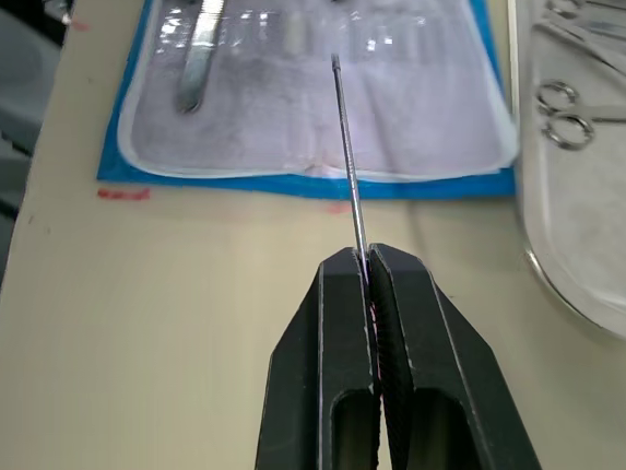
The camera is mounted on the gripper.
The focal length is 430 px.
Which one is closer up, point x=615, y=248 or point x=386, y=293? point x=386, y=293
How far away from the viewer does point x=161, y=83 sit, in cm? 20.4
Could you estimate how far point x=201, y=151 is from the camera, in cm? 19.1
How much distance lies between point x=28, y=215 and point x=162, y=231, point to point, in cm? 5.4
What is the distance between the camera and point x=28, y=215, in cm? 17.6
